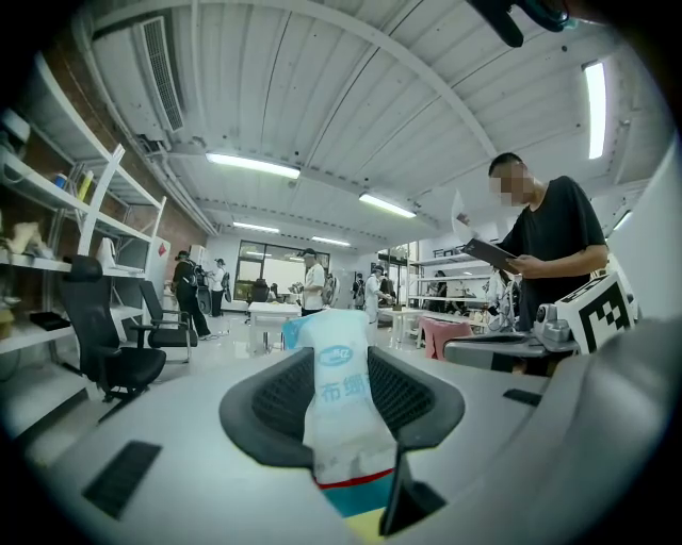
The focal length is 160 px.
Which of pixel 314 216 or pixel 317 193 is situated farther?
pixel 314 216

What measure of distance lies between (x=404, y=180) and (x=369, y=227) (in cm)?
231.0

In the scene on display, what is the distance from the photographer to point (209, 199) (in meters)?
3.240

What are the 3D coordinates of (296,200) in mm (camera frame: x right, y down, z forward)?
(-990, -1602, 3507)

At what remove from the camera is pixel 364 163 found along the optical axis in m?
2.270

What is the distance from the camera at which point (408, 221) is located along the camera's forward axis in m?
4.167

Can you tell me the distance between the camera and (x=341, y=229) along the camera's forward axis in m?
5.186

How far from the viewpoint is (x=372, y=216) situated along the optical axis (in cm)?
411.8

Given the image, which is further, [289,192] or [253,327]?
[289,192]

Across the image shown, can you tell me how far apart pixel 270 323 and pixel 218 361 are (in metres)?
0.954

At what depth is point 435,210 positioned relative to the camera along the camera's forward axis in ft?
11.180

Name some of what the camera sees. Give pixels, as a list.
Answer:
- pouch (339, 416)

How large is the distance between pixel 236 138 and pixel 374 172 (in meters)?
2.227

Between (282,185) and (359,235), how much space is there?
3183mm

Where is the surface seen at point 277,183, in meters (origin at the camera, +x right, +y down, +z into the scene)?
(-1.221, -1.701, 2.853)

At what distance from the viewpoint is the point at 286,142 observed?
1.875m

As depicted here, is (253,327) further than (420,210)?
No

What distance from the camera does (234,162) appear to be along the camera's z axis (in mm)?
1655
